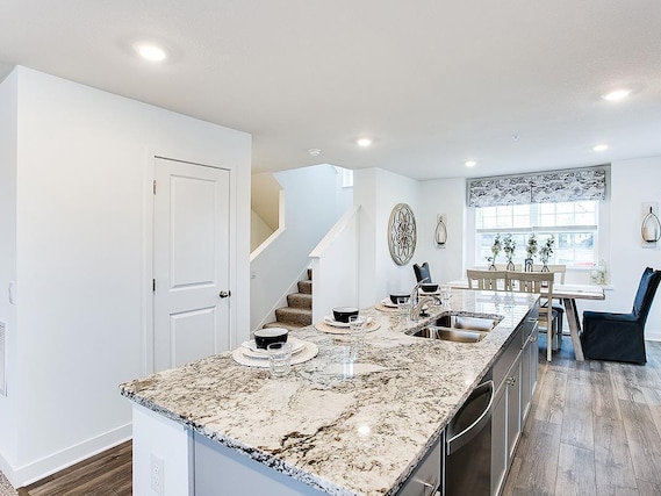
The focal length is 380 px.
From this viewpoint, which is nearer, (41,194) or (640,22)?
(640,22)

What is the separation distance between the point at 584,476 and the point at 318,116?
2912 millimetres

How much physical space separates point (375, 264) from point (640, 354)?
3.00m

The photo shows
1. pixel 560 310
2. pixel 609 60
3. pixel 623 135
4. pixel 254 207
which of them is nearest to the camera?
pixel 609 60

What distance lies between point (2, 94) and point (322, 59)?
193cm

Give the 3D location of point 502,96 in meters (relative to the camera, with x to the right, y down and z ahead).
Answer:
(1.17, -1.03, 2.59)

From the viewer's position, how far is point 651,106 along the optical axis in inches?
110

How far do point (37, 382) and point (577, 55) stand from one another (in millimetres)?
3469

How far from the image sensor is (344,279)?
15.9 feet

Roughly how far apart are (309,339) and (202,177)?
1.87 metres

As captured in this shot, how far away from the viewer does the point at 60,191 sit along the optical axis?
7.47ft

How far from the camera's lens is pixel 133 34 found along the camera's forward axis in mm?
1797

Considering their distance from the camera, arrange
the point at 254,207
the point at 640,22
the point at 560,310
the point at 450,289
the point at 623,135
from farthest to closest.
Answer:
the point at 254,207, the point at 560,310, the point at 623,135, the point at 450,289, the point at 640,22

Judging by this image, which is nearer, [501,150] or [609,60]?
[609,60]

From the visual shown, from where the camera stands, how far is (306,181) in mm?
5872

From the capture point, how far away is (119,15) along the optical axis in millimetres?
1648

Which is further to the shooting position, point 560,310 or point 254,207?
point 254,207

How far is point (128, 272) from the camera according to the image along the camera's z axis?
257cm

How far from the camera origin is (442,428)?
3.01 feet

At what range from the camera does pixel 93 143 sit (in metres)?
2.41

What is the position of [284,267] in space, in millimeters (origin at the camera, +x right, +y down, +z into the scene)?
(-656, 281, 5410)

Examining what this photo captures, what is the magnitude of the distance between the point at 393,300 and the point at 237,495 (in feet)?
5.67

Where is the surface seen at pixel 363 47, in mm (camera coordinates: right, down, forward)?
(164, -1012, 1923)
